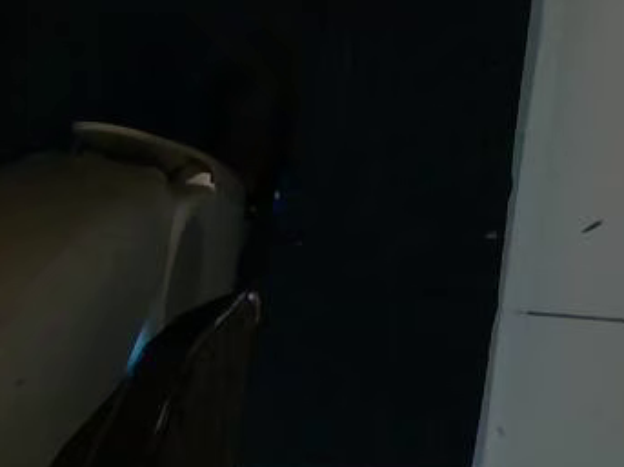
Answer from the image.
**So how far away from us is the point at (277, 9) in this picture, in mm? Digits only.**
571

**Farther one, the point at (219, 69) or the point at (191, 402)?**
point at (219, 69)

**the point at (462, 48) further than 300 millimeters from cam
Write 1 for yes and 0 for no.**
1

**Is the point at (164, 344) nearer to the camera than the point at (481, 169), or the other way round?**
point at (164, 344)

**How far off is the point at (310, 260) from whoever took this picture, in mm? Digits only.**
630

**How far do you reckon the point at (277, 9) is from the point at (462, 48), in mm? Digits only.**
148

